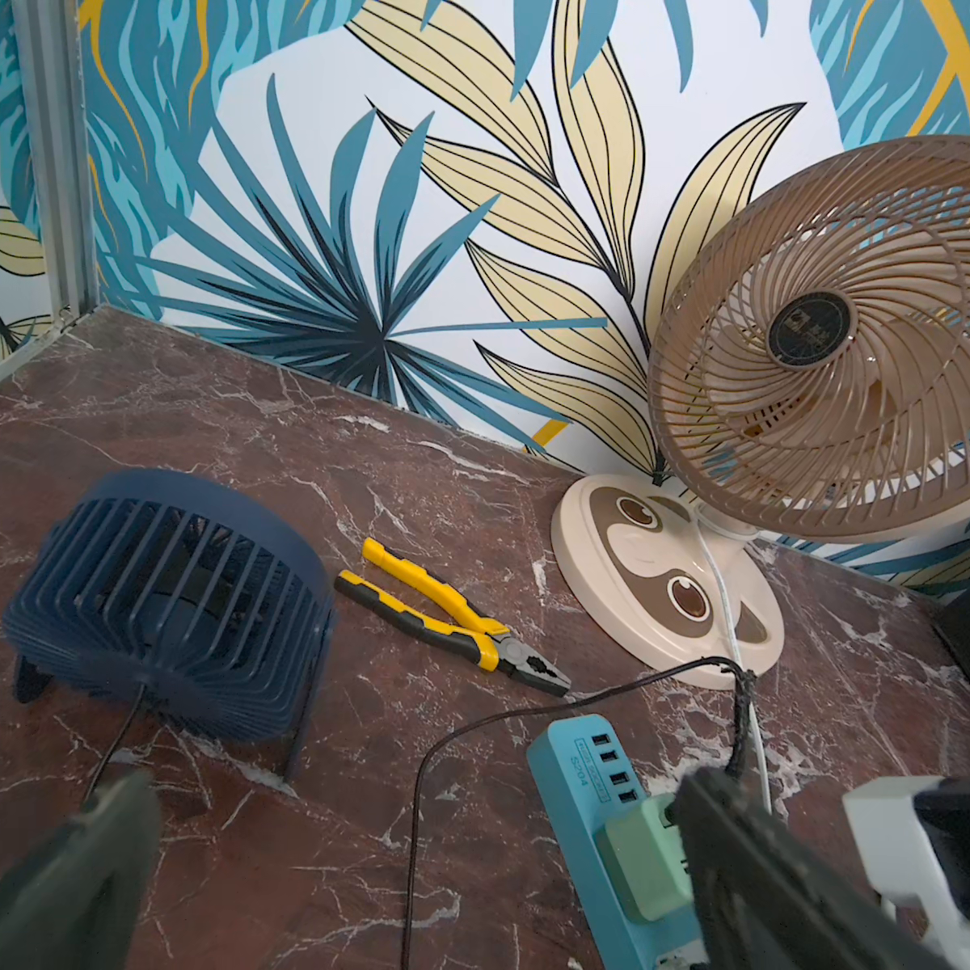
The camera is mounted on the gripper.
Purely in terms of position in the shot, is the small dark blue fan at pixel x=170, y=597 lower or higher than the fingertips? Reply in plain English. The small dark blue fan at pixel x=170, y=597 is higher in the shot.
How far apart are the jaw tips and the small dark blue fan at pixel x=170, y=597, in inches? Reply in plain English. The separation between the fingertips and the small dark blue fan at pixel x=170, y=597 measures 5.6 in.
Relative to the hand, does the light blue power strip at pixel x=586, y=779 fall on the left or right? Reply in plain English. In this image, the light blue power strip at pixel x=586, y=779 sits on the gripper's right.
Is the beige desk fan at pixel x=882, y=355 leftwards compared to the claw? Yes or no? No
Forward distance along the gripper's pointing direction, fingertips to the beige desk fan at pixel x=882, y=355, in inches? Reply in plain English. The fingertips would draw level with the beige desk fan at pixel x=882, y=355 after a forward move of 10.2 in.
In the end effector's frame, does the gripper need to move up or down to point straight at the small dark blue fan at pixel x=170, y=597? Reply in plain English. In the gripper's frame, the vertical direction toward the small dark blue fan at pixel x=170, y=597 is down.
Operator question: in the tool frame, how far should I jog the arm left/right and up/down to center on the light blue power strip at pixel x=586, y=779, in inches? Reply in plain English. The alignment correction needed for the light blue power strip at pixel x=586, y=779 in gripper coordinates is 3.9 in right and 7.9 in down.
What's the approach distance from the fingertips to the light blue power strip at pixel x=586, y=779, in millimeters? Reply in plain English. Ignoring sideways offset, the light blue power strip at pixel x=586, y=779 is ahead of the fingertips along the tool axis by 147 mm.
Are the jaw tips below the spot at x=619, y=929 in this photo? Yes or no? No.
